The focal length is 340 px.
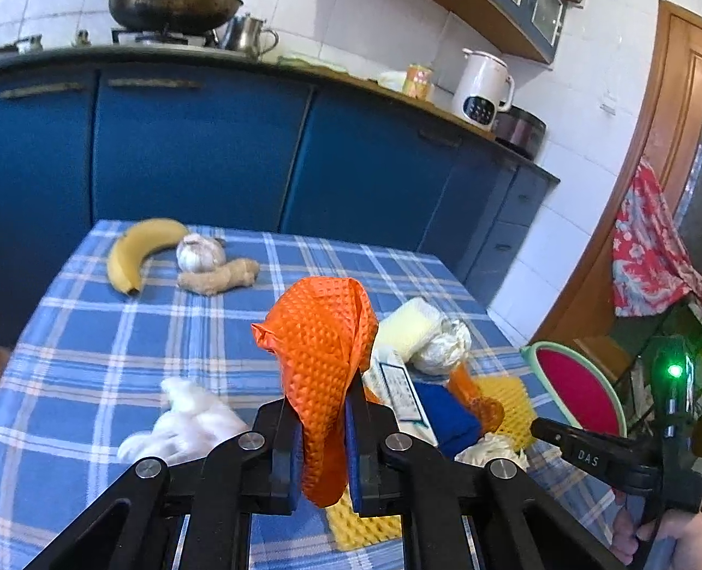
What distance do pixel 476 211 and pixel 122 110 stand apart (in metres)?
1.03

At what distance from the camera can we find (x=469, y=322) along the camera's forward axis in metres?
0.43

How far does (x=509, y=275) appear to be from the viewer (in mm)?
1533

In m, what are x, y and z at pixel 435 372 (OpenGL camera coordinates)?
(0.083, -0.085, -0.312)

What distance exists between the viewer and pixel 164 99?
410 mm

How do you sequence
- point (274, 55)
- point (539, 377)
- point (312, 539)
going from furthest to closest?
1. point (274, 55)
2. point (539, 377)
3. point (312, 539)

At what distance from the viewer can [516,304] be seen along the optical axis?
1.52 meters

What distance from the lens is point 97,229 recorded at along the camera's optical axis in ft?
1.15

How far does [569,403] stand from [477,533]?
61.2 cm

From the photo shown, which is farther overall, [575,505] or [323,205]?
[323,205]

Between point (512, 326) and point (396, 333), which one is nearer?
point (396, 333)

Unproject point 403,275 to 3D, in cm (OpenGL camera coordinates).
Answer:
(7.5, 1.3, -48.3)

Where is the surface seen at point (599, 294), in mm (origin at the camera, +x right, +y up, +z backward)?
(1078, -39, -1169)

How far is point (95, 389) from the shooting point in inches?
7.29

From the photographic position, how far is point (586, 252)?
119.7 centimetres

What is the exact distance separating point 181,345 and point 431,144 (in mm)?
745

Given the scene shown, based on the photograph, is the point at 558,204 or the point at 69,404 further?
the point at 558,204

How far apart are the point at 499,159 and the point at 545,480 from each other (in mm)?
984

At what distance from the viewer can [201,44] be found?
57.1 cm

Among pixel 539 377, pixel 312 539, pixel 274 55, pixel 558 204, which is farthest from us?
pixel 558 204

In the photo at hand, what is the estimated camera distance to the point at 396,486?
0.220ft

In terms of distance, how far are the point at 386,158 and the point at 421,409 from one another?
0.63 metres

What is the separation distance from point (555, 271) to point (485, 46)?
1132 mm
